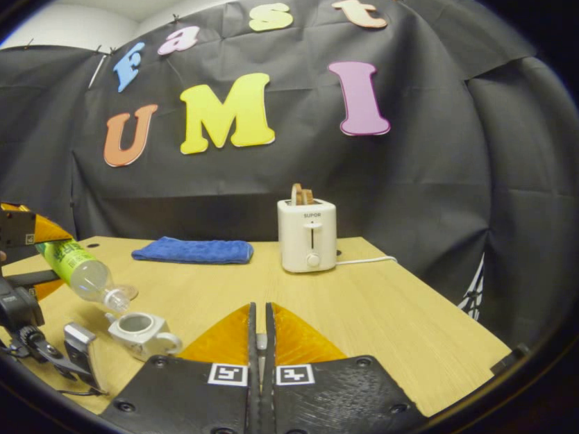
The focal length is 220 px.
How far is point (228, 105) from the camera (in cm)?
70.4
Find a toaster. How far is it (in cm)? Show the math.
Location: (307, 221)
Opposite edges: (278, 237), (336, 234)
Apparent span = sqrt((336 - 278)^2 + (237 - 234)^2) = 58 px
True span ≈ 12.6 cm
Depth = focal length * true span / apparent span = 220 * 12.6 / 58 = 47.8 cm
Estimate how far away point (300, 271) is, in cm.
46.5
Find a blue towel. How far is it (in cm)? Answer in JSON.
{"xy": [168, 249], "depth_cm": 60.5}
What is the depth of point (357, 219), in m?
0.67
